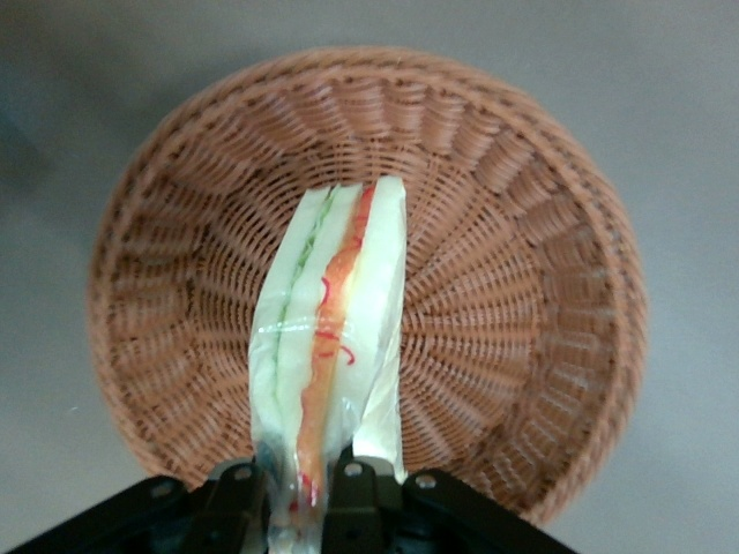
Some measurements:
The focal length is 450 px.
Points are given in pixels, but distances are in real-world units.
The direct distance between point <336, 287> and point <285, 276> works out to 0.8 in.
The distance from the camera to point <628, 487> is 12.0 in.
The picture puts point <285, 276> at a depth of 6.9 in.
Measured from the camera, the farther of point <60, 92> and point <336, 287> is point <60, 92>.
